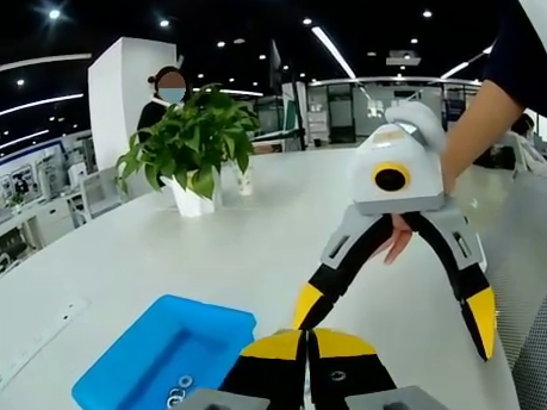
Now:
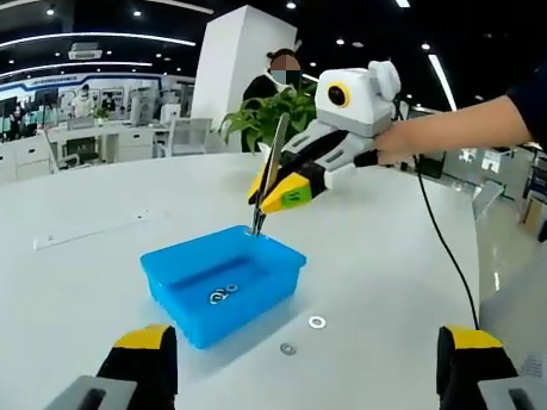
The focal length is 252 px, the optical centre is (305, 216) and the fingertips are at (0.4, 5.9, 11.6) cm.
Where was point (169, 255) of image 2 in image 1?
[103, 370]
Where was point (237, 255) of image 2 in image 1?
[175, 333]
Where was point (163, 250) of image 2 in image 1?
[94, 368]
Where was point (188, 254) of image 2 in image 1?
[123, 357]
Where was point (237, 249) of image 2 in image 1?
[173, 326]
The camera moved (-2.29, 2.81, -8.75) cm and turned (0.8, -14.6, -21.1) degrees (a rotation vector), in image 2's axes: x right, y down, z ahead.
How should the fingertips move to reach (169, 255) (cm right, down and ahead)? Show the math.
Match in image 1: (103, 370)
Lens distortion: too large to triangulate
Estimated depth ≈ 26.8 cm
Right of the camera ≈ -16.2 cm
Down from the camera ≈ 4.6 cm
From the fingertips = (right, down, depth) - fingertips = (-16.2, 4.6, 26.8) - (0.4, 5.9, 11.6) = (-16.6, -1.3, 15.2) cm
Is that point where the fingertips would close? no
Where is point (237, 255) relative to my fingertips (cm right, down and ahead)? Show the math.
Match in image 1: (175, 333)
Lens distortion: too large to triangulate
Estimated depth ≈ 35.9 cm
Right of the camera ≈ -9.9 cm
Down from the camera ≈ 5.7 cm
From the fingertips = (right, down, depth) - fingertips = (-9.9, 5.7, 35.9) - (0.4, 5.9, 11.6) = (-10.3, -0.2, 24.3) cm
Is that point where the fingertips would close? no
